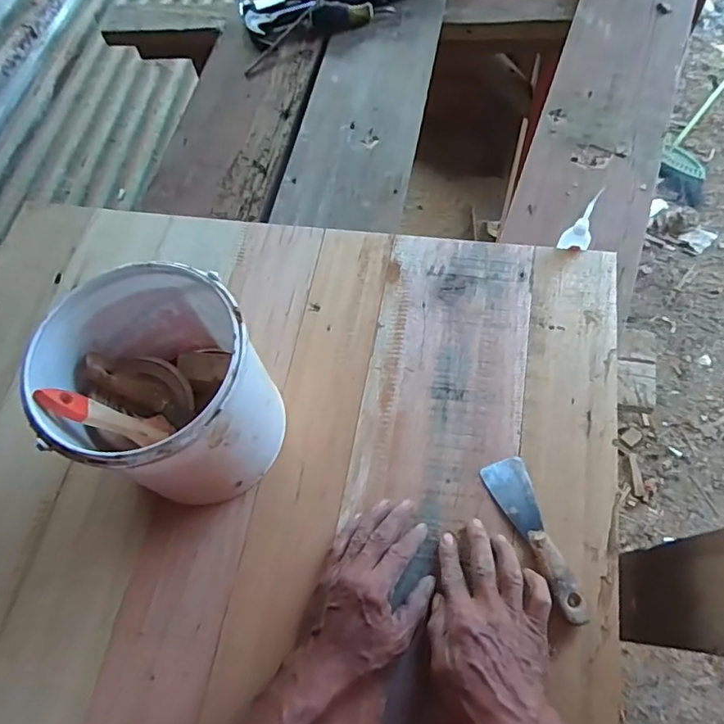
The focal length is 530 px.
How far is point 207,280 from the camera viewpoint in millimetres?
460

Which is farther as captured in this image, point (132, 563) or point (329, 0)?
point (329, 0)

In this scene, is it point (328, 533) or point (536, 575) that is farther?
point (328, 533)

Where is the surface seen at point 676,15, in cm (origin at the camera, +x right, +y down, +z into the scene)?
(51.3, -56.3, 88.4)

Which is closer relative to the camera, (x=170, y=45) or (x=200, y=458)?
(x=200, y=458)

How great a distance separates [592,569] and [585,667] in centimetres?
8.7

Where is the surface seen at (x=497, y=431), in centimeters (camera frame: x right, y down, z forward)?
(14.9, 7.7, 57.7)

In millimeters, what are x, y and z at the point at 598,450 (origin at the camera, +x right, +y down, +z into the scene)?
(252, 95, 558)

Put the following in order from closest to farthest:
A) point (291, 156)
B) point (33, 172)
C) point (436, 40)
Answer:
point (291, 156) < point (436, 40) < point (33, 172)

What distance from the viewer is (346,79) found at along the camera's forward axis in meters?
0.889

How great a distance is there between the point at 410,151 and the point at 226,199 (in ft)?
0.925

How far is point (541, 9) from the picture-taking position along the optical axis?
0.971 meters

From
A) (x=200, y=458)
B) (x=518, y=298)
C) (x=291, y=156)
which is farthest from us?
(x=291, y=156)

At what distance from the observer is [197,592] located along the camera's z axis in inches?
20.63

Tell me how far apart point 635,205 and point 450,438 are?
1.426 ft

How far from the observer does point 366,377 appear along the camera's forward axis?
0.618m

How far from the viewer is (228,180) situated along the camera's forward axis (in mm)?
808

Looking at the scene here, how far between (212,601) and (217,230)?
0.469 meters

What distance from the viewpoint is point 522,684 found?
41.6cm

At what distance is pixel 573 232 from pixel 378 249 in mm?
241

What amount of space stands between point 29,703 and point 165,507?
0.702ft

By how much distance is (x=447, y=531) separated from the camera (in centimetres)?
53.7

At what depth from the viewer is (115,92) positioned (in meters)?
1.939
